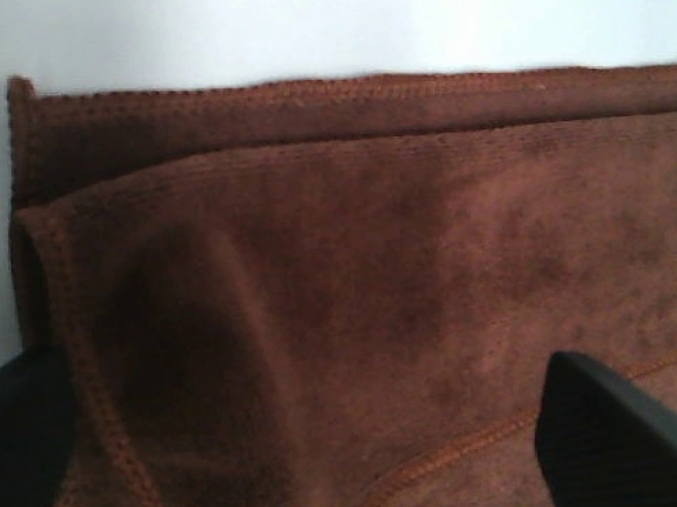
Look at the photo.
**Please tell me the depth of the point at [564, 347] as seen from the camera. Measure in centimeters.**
20.9

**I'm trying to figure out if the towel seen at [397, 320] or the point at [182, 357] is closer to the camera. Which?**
point at [182, 357]

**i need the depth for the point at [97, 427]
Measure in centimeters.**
13.0

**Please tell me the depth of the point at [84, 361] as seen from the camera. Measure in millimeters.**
128

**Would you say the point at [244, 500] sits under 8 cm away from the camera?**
No.

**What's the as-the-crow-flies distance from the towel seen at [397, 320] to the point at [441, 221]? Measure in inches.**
1.1

